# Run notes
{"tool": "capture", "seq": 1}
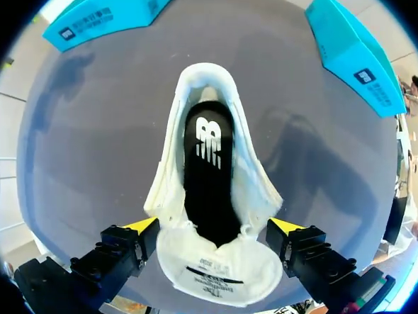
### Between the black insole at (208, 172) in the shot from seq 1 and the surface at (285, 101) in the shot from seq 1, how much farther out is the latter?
4.9 cm

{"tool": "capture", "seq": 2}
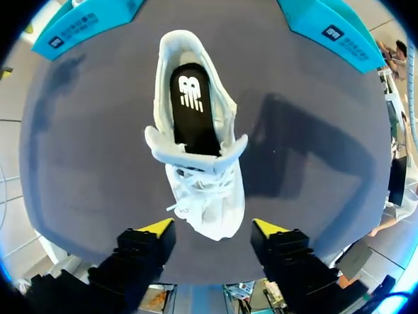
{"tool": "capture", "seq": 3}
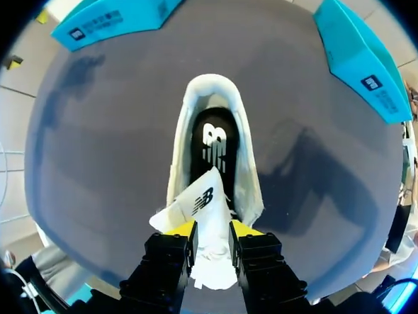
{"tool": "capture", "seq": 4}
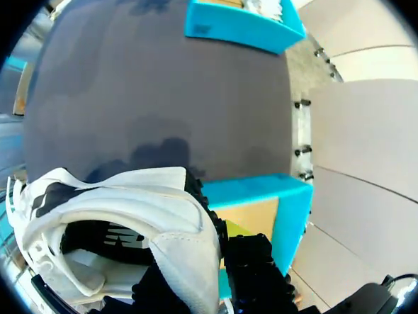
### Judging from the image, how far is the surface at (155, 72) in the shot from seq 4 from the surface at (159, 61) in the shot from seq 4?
3.4 cm

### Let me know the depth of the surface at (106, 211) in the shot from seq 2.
23.8 cm

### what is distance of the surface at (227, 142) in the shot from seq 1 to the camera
16.7 cm

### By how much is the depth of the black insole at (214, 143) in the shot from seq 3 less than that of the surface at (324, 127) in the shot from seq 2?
7.3 cm

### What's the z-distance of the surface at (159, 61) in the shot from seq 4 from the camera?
30.6 cm

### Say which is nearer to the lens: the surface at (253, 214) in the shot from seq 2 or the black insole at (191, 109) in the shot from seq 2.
the black insole at (191, 109) in the shot from seq 2

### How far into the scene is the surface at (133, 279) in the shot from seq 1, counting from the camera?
19.9 cm

